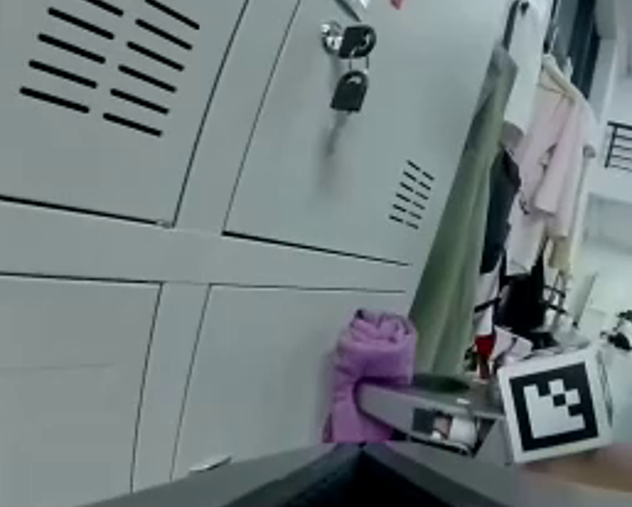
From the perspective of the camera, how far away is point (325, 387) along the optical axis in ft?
1.167

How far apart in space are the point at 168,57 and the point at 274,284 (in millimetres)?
156

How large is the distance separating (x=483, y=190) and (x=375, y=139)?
674mm

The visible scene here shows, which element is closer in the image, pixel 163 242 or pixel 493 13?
pixel 163 242

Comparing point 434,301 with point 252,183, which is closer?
point 252,183

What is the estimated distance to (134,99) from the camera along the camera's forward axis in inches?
6.18

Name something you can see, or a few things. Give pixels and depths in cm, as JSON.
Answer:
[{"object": "cloth", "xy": [370, 367], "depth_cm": 28.5}]

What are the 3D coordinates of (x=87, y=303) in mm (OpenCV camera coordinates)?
(-112, 24, 168)

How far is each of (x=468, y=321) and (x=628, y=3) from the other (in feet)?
17.027

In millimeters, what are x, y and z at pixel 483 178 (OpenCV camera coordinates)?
(410, -189, 853)

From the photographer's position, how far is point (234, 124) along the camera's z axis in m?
0.200

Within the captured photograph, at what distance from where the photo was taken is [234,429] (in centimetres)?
27.4

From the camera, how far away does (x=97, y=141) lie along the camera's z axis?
0.497 ft

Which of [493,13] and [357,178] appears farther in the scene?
[493,13]

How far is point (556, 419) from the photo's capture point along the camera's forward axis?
0.195 metres

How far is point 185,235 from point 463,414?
218mm

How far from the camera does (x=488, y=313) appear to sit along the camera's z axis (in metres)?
1.118

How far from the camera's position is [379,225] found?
0.338 m
